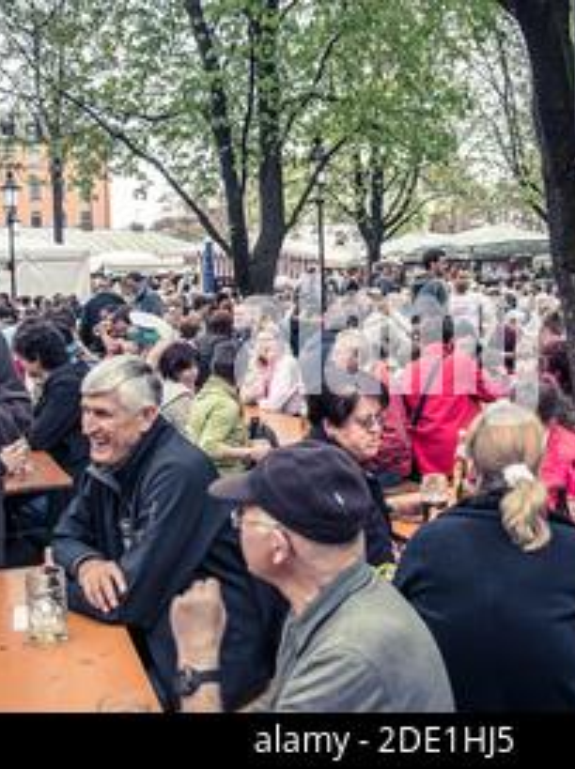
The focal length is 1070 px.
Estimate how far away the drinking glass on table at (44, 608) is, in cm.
336.5
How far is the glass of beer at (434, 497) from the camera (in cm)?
499.2
